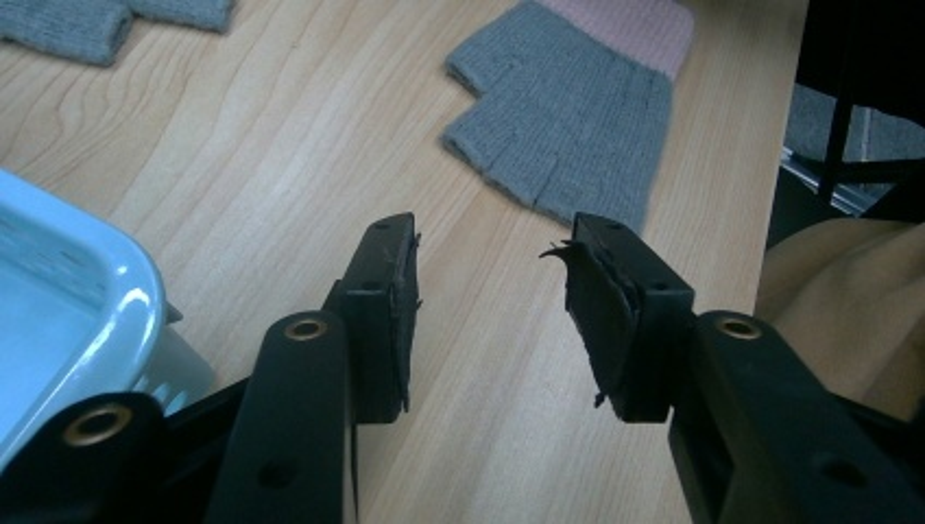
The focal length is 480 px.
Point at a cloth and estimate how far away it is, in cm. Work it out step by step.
Location: (559, 134)
Edges: (447, 68), (665, 124)
Size in the image = √((665 - 447)² + (124 - 68)²) = 225 px
Actual size ≈ 10.8 cm
Depth = focal length × actual size / size in the image = 480 × 10.8 / 225 = 23.0 cm
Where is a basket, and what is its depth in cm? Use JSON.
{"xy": [90, 343], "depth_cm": 7.4}
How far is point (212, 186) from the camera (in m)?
0.177
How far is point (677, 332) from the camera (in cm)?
7.9
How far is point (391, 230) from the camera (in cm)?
10.3
